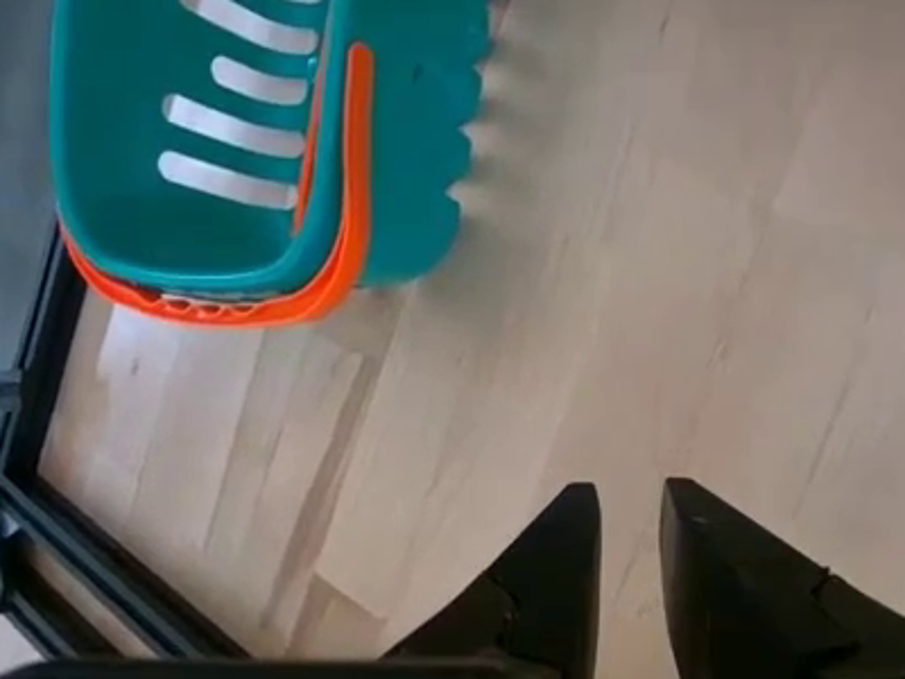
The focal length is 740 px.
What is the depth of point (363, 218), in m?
0.227
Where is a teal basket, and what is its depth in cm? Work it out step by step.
Location: (193, 64)
Edges: (53, 139), (467, 139)
Size in pixels = 467 − 53 = 414 px
Actual size ≈ 16.3 cm
Depth = focal length × actual size ÷ size in pixels = 740 × 16.3 ÷ 414 = 29.1 cm
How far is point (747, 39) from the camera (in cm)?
26.3
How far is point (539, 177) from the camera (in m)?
0.302
